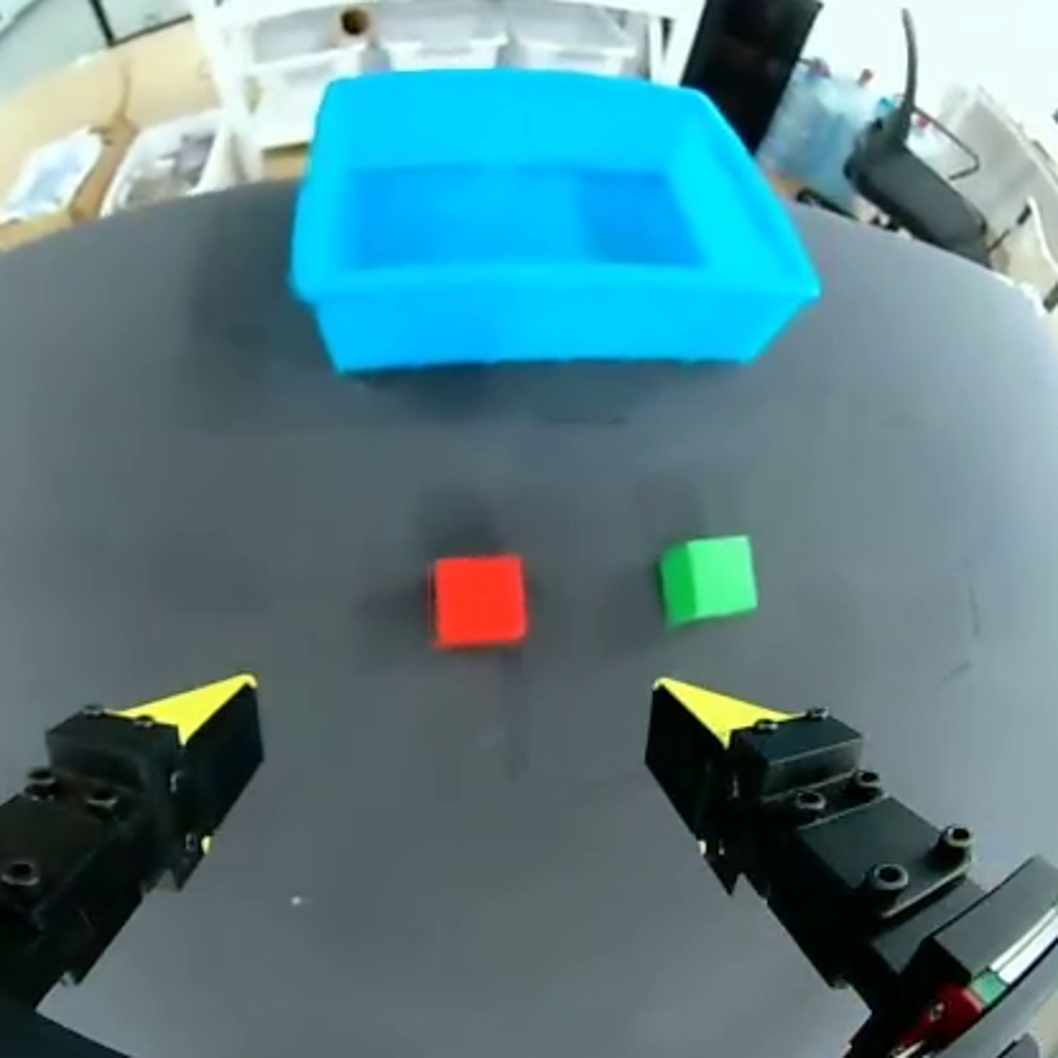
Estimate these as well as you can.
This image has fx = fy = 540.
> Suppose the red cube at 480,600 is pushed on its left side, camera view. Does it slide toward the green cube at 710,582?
yes
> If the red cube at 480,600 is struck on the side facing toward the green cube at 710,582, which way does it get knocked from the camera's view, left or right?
left
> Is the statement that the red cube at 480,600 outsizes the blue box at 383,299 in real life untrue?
yes
